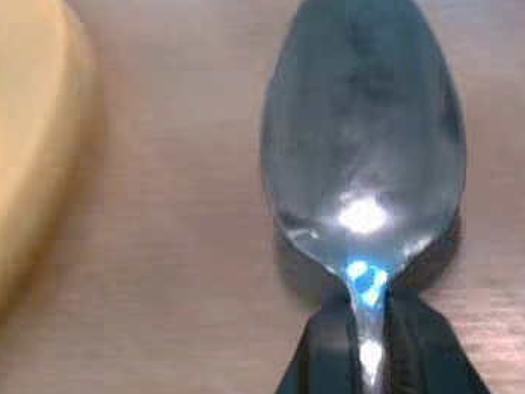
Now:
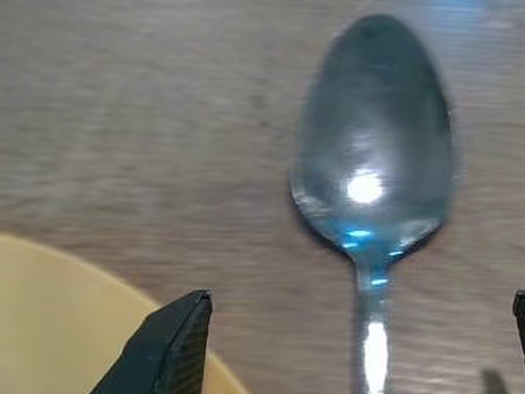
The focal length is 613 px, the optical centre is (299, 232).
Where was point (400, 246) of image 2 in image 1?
moved
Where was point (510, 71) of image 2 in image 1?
out of view
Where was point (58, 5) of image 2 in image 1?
out of view
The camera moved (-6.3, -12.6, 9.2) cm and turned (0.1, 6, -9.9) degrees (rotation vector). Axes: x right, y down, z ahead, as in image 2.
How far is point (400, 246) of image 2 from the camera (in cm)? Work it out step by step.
In image 1: it moved, so can't triangulate
Depth ≈ 12.3 cm
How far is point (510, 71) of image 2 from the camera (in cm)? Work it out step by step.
In image 1: out of view, so can't triangulate
Depth ≈ 15.0 cm
